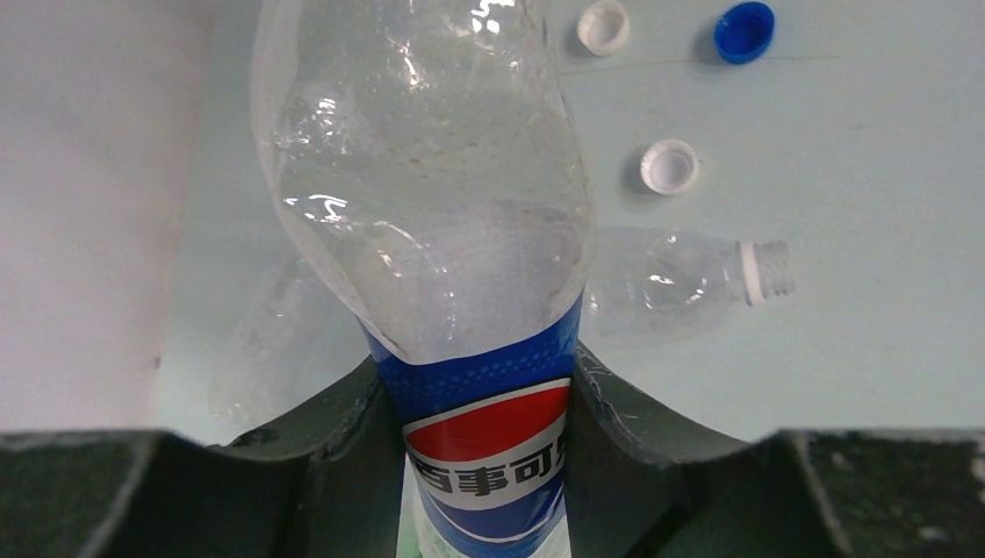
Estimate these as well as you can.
Moving your eyes upward from the bottom of the picture, which do you hit first: the blue cap at (743, 29) or the white cap at (668, 165)? Answer: The white cap
In a y-up frame laid over the photo, is the y component of the offset vector from the white cap at (668, 165) toward the blue cap at (743, 29) negative or positive? Answer: Positive
